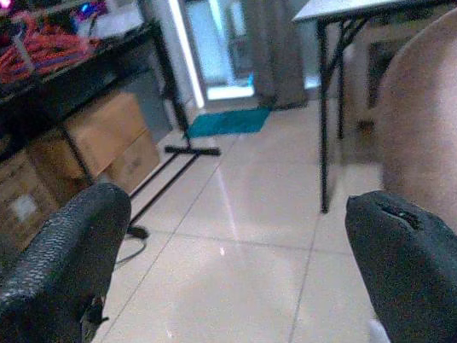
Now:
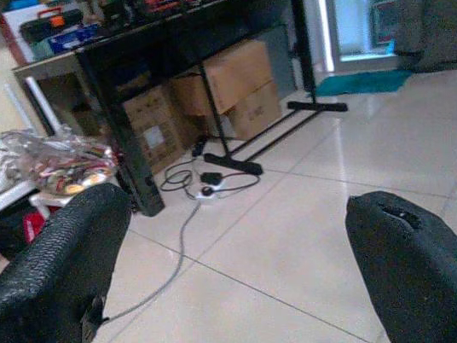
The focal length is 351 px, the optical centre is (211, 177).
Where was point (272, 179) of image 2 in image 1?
[159, 242]
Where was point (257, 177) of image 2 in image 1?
[144, 242]
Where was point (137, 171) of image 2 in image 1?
[8, 264]
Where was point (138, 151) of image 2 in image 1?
[6, 241]
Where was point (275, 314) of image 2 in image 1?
out of view
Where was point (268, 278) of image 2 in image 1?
out of view
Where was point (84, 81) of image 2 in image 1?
out of view
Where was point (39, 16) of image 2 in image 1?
out of view
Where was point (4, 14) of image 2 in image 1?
out of view
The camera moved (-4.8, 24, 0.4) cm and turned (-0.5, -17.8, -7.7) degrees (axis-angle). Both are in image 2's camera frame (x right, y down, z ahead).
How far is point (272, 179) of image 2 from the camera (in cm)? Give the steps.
In image 1: (159, 242)
Lens distortion: small
Without the rotation = (159, 242) rotated by (0.5, 17.8, 7.7) degrees = (261, 239)
Parallax in y = 239 - 179 = 60 px
Pixels from centre = 239 - 177 = 62 px
Depth = (focal length · move down - pixels from centre · move ahead) / parallax = (351 · 24 - 62 · 0.4) / 60 = (8424 - 24.8) / 60 = 8399.2 / 60 = 140.0 cm
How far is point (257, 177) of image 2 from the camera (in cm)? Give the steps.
In image 1: (144, 242)
Lens distortion: small
Without the rotation = (144, 242) rotated by (0.5, 17.8, 7.7) degrees = (246, 236)
Parallax in y = 236 - 177 = 59 px
Pixels from centre = 236 - 177 = 59 px
Depth = (focal length · move down - pixels from centre · move ahead) / parallax = (351 · 24 - 59 · 0.4) / 59 = (8424 - 23.6) / 59 = 8400.4 / 59 = 142.4 cm
